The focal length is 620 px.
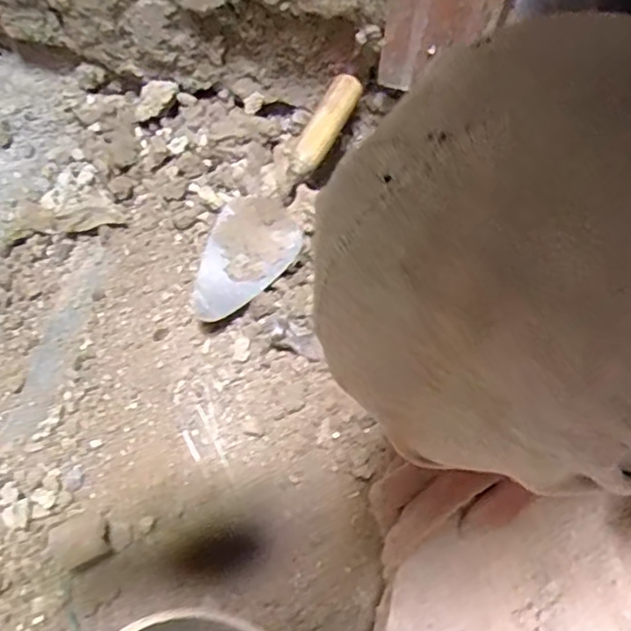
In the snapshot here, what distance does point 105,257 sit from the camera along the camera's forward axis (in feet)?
2.320

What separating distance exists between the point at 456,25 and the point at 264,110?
0.258 meters

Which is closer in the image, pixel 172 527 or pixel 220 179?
pixel 172 527

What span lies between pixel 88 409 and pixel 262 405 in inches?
7.28

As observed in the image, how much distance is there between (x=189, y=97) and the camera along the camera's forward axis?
766mm

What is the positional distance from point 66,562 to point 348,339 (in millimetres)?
461

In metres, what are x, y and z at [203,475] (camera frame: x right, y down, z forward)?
(-0.102, 0.146, 0.568)

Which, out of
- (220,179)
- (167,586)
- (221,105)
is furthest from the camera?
(221,105)

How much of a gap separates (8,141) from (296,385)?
54.6cm

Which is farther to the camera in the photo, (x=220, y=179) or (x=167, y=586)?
(x=220, y=179)

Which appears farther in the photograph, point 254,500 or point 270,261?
point 270,261

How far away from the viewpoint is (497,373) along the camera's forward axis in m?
0.131

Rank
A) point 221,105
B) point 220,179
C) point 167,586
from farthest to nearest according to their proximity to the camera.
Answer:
point 221,105 > point 220,179 > point 167,586

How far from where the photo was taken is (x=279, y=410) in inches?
22.25

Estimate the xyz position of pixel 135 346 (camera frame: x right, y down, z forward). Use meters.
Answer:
(-0.183, 0.032, 0.634)

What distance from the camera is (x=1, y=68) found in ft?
2.834

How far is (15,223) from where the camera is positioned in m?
0.736

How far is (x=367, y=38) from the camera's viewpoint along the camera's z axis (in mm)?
634

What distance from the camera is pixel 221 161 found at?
697 millimetres

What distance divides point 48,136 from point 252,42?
318 millimetres

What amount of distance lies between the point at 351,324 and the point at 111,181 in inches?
26.26

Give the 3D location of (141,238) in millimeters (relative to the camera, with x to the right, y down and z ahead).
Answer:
(-199, -88, 714)

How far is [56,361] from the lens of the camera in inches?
25.15
